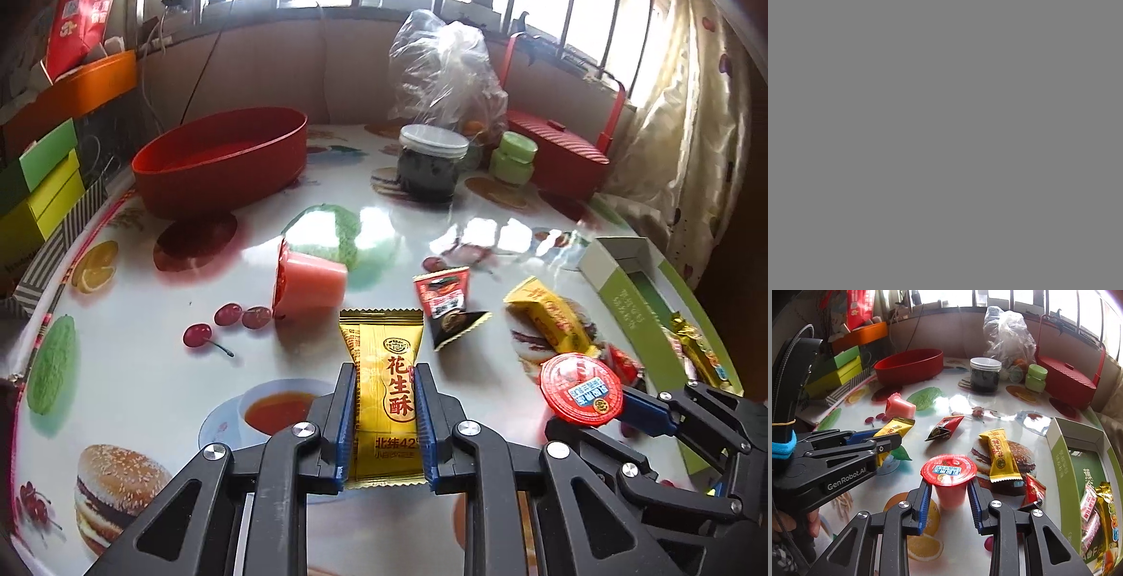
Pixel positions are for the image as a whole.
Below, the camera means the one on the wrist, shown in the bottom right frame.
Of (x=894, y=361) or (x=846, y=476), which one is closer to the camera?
(x=846, y=476)

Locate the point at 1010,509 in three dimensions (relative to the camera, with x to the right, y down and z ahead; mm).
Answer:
(37, 44, 67)

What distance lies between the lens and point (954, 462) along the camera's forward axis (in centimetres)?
11.9

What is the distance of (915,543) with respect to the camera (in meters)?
0.103

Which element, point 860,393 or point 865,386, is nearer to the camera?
point 860,393

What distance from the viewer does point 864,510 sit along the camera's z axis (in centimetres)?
12.7

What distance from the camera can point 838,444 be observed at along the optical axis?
12.1 centimetres

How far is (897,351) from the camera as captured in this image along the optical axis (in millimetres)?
557

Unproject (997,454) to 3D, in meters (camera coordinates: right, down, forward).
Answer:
(0.057, 0.024, 0.150)

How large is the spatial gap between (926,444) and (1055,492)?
187 millimetres

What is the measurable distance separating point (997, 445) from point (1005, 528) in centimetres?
11.5

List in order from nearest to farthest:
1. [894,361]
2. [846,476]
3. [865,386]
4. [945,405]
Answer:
1. [846,476]
2. [945,405]
3. [865,386]
4. [894,361]

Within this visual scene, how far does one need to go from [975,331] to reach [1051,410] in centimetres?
39.9

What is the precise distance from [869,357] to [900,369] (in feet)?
1.123

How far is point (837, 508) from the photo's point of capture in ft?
0.407

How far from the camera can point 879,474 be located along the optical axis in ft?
0.529

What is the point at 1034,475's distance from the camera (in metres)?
0.145
